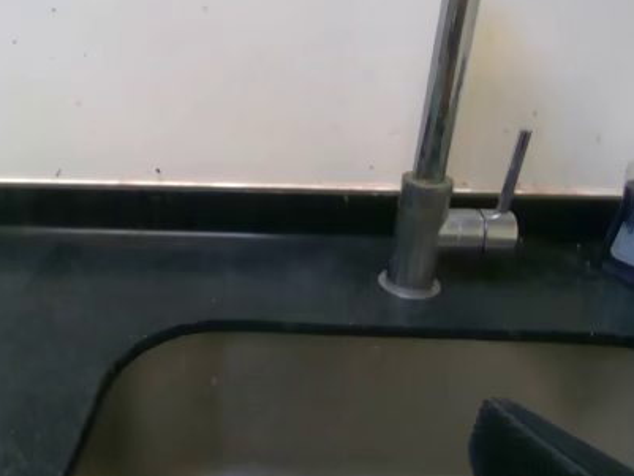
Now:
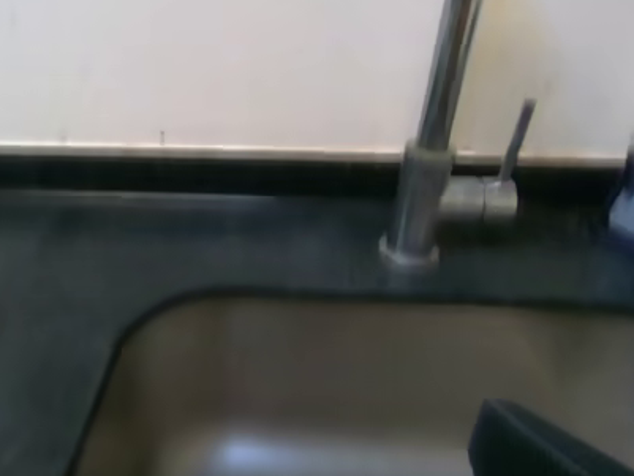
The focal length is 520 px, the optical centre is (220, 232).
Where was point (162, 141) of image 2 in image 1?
[157, 179]
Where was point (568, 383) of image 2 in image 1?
[580, 421]
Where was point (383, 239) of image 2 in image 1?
[382, 273]
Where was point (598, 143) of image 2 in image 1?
[594, 177]
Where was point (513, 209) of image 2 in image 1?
[513, 241]
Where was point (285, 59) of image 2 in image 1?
[280, 94]
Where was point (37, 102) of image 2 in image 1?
[33, 136]
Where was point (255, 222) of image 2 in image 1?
[251, 256]
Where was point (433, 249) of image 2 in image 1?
[434, 282]
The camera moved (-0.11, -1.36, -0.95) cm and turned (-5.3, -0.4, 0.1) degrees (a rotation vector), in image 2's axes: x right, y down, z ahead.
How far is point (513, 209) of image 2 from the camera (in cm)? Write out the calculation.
In image 1: (513, 241)
Lens distortion: small
Without the rotation = (513, 241) rotated by (5.3, 0.4, -0.1) degrees = (519, 192)
Shift in y = 192 − 209 = -17 px
Pixels from centre = 192 − 232 = -40 px
Depth = (focal length × move down − pixels from centre × move ahead) ÷ shift = (520 × (-1.36) − (-40) × (-0.95)) ÷ (-17) = (-707.2 − 38) ÷ (-17) = -745.2 ÷ (-17) = 43.8 cm
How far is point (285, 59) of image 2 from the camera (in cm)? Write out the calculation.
In image 1: (280, 94)
Lens distortion: small
Without the rotation = (280, 94) rotated by (5.3, 0.4, -0.1) degrees = (285, 41)
Shift in y = 41 − 59 = -18 px
Pixels from centre = 41 − 232 = -191 px
Depth = (focal length × move down − pixels from centre × move ahead) ÷ shift = (520 × (-1.36) − (-191) × (-0.95)) ÷ (-18) = (-707.2 − 181.45) ÷ (-18) = -888.65 ÷ (-18) = 49.4 cm
